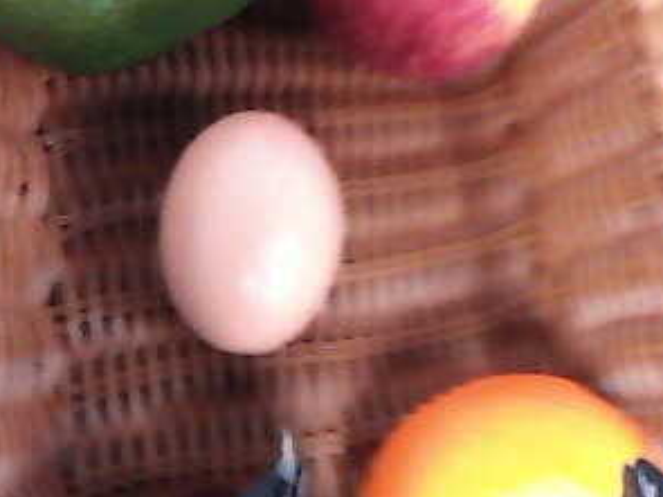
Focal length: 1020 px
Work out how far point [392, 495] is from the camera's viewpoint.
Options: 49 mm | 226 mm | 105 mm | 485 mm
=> 226 mm
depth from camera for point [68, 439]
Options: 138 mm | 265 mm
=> 265 mm
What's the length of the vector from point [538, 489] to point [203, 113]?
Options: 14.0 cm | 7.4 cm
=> 14.0 cm
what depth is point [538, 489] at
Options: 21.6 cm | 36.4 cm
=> 21.6 cm
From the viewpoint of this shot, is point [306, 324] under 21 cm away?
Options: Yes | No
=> No
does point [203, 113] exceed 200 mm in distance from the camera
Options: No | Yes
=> Yes
